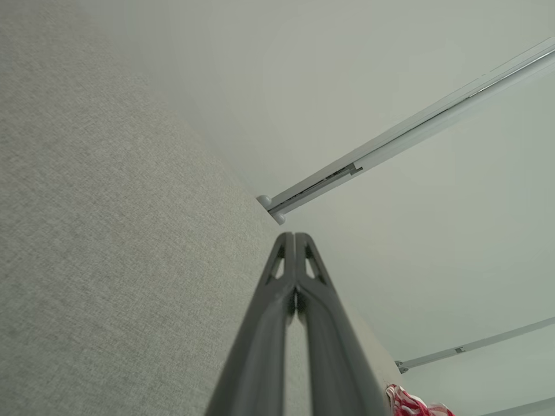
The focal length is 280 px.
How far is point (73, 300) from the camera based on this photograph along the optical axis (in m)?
0.16

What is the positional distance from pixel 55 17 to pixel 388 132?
0.61m

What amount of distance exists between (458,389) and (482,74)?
4.161ft

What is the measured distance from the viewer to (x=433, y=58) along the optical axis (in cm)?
59.3

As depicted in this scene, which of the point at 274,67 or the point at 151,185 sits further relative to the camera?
the point at 274,67

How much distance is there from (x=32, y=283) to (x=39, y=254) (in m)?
0.02

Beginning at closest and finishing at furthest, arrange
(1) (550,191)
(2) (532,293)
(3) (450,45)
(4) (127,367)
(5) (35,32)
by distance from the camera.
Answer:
(4) (127,367) < (5) (35,32) < (3) (450,45) < (1) (550,191) < (2) (532,293)

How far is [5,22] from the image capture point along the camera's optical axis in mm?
220

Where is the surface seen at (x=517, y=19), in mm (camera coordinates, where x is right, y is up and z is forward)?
(492, 392, 536)

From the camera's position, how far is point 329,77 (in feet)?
2.08

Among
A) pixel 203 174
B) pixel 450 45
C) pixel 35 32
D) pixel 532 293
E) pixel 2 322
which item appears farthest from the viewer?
pixel 532 293

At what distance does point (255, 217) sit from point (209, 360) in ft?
0.66

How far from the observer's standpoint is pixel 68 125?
217mm

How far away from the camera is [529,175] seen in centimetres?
70.5

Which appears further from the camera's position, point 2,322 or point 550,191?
point 550,191

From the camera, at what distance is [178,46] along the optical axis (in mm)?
637

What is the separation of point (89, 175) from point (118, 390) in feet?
0.47

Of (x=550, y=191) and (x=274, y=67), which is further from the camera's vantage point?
(x=550, y=191)

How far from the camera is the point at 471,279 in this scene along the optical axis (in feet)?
2.98

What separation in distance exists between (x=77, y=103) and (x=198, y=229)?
13.7 centimetres

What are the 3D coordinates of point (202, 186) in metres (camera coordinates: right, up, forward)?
(-0.081, 0.023, 0.314)

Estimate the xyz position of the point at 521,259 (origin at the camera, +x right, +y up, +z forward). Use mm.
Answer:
(804, -167, 845)

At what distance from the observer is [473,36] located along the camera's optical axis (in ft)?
1.85
